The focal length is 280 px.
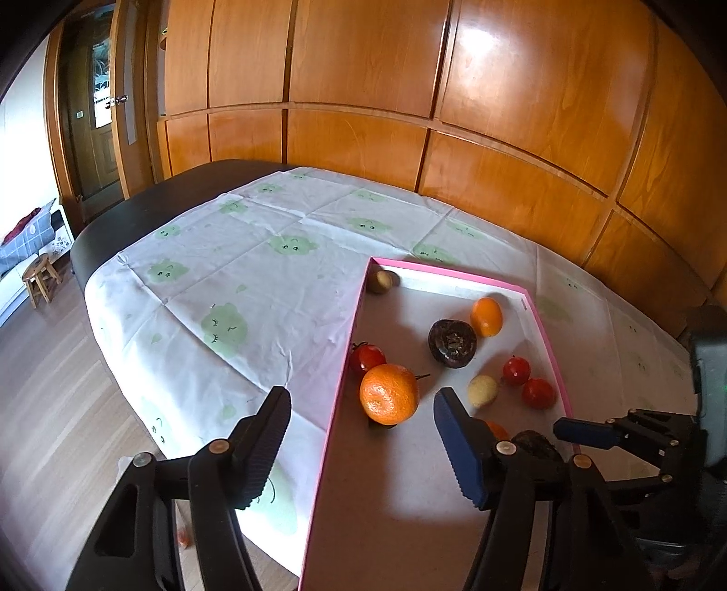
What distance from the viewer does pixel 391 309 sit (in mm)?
272

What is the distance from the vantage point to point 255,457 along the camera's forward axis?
7.4cm

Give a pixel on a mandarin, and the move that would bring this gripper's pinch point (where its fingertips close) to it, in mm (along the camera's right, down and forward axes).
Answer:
[389, 393], offset (18, 13, 38)

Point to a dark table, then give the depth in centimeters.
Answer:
(136, 209), 42.1 centimeters

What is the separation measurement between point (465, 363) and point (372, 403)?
94 millimetres

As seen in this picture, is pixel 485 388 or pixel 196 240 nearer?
pixel 485 388

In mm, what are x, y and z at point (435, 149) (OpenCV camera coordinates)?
(146, -330, 467)

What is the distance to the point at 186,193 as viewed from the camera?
0.467m

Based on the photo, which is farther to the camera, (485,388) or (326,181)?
(326,181)

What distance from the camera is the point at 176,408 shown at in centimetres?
17.8

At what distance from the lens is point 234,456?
0.069 meters

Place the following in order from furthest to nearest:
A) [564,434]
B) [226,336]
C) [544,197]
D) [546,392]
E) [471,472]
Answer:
[544,197] → [226,336] → [546,392] → [564,434] → [471,472]

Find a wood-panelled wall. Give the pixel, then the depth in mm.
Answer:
(409,114), 445 mm

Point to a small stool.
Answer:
(36, 275)

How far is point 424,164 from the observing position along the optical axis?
1.639ft

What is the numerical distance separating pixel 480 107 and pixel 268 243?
1.462 ft

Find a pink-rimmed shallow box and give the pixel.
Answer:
(363,311)

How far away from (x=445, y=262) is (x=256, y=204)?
1.066ft

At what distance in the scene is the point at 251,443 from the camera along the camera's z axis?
7.6 centimetres

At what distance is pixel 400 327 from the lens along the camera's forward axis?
257 millimetres

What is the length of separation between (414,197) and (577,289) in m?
0.349

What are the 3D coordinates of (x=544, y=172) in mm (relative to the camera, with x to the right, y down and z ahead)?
(338, -267, 381)
